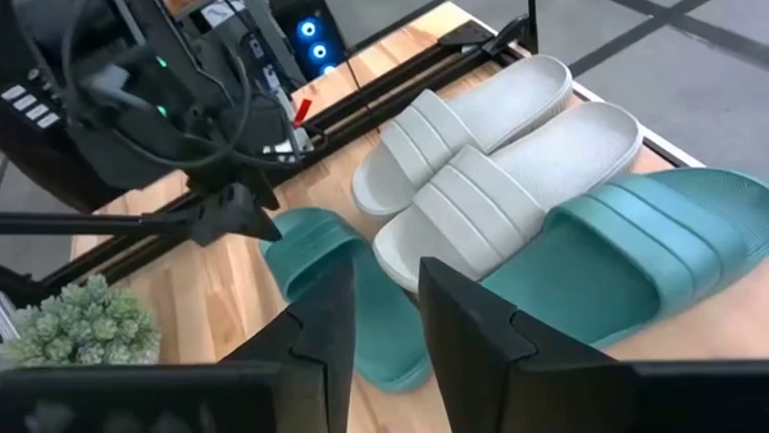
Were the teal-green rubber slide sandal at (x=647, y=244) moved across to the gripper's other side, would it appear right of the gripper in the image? No
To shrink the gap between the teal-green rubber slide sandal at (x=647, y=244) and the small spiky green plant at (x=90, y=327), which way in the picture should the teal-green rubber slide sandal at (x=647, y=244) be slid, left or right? Left
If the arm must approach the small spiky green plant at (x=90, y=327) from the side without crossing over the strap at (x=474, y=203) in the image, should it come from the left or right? Left
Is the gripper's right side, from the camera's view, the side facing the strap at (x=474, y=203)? Yes
